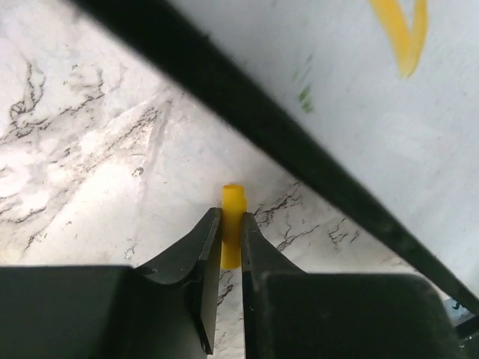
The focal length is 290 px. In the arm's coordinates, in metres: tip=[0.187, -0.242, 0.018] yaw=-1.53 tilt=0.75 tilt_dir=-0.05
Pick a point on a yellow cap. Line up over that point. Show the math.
Yellow cap: at (233, 206)
Spot straight below the gripper: (228, 219)
Gap right in the picture: about 0.003 m
Gap up in the picture: about 0.007 m
Picture right, in the arm's axes = (cos(yaw), sin(yaw)) = (cos(-1.53), sin(-1.53)) = (0.041, -0.999)
Picture up, in the arm's axes = (-sin(yaw), cos(yaw)) = (0.999, 0.041)
Move = gap right * picture right + gap up * picture up = 0.003 * (0.041, -0.999) + 0.007 * (0.999, 0.041) = (0.007, -0.003) m
Target = tip + move = (0.187, -0.242) + (0.007, -0.003) = (0.194, -0.245) m
Length of the move = sqrt(0.007^2 + (-0.003)^2) = 0.008 m
Lined up already (within 0.02 m)? 0.008 < 0.02, so yes
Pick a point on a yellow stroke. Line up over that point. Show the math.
Yellow stroke: at (408, 43)
Spot straight below the gripper: (228, 219)
Gap right in the picture: about 0.093 m
Gap up in the picture: about 0.089 m
Picture right, in the arm's axes = (cos(yaw), sin(yaw)) = (cos(-1.53), sin(-1.53)) = (0.041, -0.999)
Picture up, in the arm's axes = (-sin(yaw), cos(yaw)) = (0.999, 0.041)
Move = gap right * picture right + gap up * picture up = 0.093 * (0.041, -0.999) + 0.089 * (0.999, 0.041) = (0.093, -0.089) m
Target = tip + move = (0.187, -0.242) + (0.093, -0.089) = (0.280, -0.331) m
Length of the move = sqrt(0.093^2 + (-0.089)^2) = 0.129 m
Lined up already (within 0.02 m)? 0.129 >= 0.02, so no
